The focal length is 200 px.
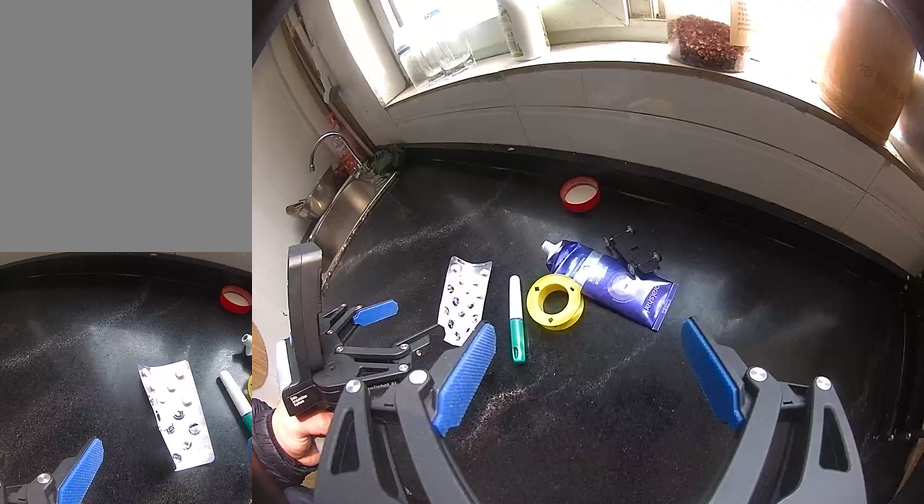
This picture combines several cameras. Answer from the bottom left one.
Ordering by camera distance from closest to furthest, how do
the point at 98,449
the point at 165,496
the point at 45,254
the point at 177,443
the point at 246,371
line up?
the point at 98,449, the point at 165,496, the point at 177,443, the point at 246,371, the point at 45,254

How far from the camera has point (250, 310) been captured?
0.778 feet

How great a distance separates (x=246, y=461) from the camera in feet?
0.486

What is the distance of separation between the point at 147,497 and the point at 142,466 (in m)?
0.030

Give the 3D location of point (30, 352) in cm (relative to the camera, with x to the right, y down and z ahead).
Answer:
(-13.5, -3.6, 24.6)

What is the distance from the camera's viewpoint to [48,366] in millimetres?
230

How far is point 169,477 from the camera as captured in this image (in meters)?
0.156

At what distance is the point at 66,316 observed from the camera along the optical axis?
0.268 metres

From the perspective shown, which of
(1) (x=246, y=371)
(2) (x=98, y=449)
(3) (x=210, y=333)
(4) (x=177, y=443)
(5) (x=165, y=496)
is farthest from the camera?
(3) (x=210, y=333)

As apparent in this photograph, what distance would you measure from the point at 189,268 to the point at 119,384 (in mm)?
206

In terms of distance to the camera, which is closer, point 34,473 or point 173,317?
point 34,473

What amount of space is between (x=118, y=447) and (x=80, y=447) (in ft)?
0.126

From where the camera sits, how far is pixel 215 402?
0.596 feet

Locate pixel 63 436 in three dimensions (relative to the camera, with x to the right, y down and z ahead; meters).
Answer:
(-0.066, 0.058, 0.187)

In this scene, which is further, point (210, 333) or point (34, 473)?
point (210, 333)

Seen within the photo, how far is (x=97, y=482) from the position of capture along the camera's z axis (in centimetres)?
16.2

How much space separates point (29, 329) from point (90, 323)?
0.105m

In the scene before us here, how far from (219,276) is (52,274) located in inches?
12.48

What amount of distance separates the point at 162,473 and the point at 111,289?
26.2 cm

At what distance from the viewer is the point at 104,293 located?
0.281 metres

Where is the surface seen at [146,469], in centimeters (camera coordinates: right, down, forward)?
(1.5, 8.2, 16.2)

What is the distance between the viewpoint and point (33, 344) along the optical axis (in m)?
0.252

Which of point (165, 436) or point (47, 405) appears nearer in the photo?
point (165, 436)
